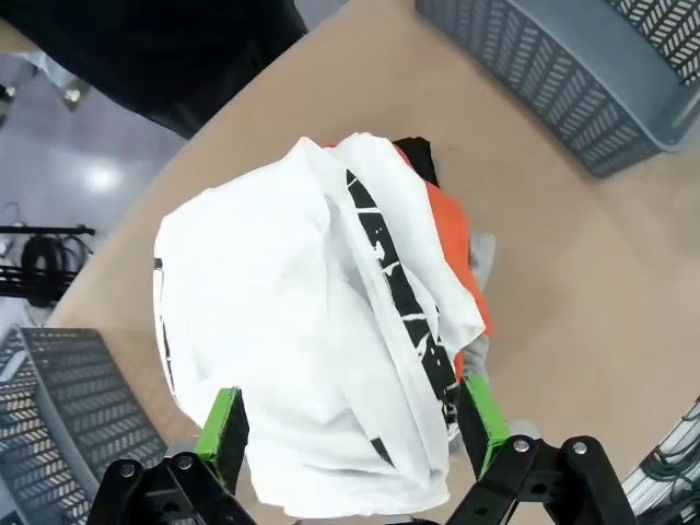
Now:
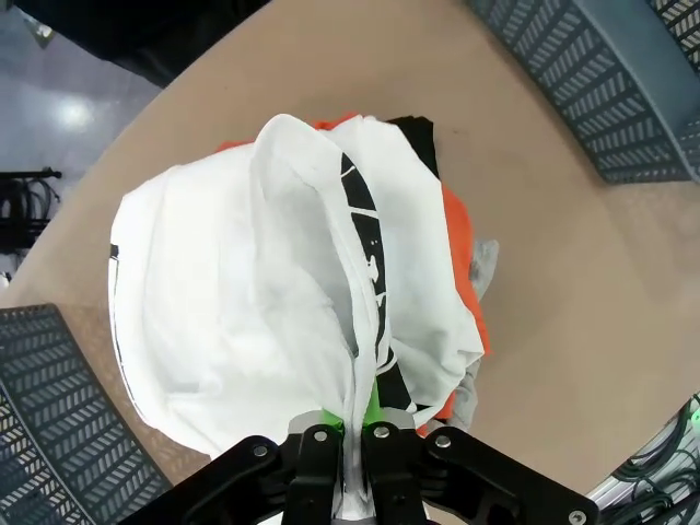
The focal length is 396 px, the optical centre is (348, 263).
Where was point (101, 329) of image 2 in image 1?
[140, 350]
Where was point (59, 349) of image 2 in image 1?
[100, 368]
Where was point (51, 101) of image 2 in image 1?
[83, 164]
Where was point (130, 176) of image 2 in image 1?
[168, 210]
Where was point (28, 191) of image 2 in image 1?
[63, 248]
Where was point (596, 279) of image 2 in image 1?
[598, 268]
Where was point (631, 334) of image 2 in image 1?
[641, 318]
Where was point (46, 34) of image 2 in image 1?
[74, 98]
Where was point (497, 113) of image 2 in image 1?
[486, 128]
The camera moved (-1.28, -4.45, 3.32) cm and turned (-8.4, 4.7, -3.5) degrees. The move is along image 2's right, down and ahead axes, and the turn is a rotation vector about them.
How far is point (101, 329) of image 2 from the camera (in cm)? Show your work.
Match in image 1: (140, 350)
Lens distortion: too large to triangulate
Estimated depth: about 35.5 cm
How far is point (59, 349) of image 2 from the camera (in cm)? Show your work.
Match in image 1: (100, 368)
Lens distortion: too large to triangulate
Estimated depth: about 33.1 cm
